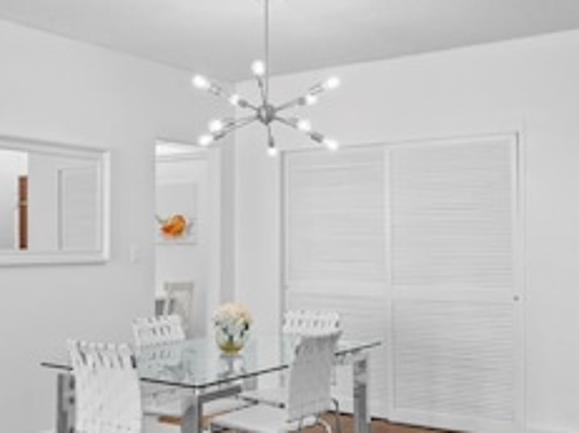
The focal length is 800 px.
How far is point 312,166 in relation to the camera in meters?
6.24

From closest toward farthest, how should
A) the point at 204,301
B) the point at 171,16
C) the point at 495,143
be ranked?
the point at 171,16, the point at 495,143, the point at 204,301

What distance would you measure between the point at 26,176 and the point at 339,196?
7.92ft

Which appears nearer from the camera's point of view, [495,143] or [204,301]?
[495,143]

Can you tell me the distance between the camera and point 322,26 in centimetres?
490

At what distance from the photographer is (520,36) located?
207 inches

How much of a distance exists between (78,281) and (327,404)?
6.41 ft

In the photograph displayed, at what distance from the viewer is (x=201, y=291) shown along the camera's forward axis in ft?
23.4

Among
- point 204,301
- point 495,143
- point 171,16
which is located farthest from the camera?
point 204,301

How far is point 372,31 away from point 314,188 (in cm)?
156

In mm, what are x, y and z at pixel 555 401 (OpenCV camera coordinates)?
(1656, 1169, 5159)

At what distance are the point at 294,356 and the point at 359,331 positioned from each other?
2488 mm

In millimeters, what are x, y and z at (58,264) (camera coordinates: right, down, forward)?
(-1448, 298, 4886)

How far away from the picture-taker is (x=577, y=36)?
512cm

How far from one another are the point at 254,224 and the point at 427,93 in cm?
174

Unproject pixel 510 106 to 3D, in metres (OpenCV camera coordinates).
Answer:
(1.43, -0.72, 5.36)

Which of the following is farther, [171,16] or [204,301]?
[204,301]

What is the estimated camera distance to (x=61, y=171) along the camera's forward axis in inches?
194

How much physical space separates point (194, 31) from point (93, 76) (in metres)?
0.78

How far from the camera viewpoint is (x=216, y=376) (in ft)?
10.9

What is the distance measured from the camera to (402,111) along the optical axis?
228 inches

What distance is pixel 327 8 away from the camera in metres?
4.53
